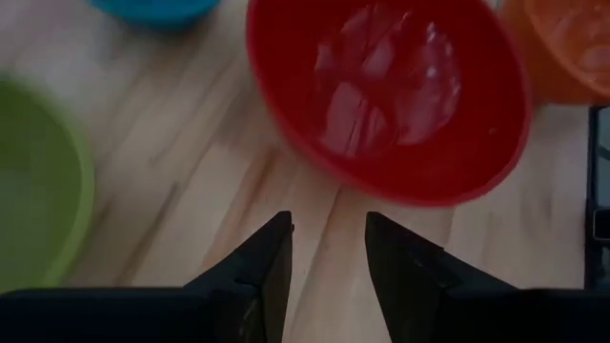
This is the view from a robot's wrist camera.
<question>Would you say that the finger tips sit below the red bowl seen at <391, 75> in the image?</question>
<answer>Yes.</answer>
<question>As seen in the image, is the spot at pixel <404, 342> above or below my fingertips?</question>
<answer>Below.</answer>
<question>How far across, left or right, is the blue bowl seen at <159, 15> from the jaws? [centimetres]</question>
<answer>Left 13.5 cm.</answer>
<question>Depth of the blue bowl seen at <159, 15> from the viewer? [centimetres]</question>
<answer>25.7 cm.</answer>
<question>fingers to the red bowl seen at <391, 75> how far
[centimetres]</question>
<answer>26.3 cm.</answer>
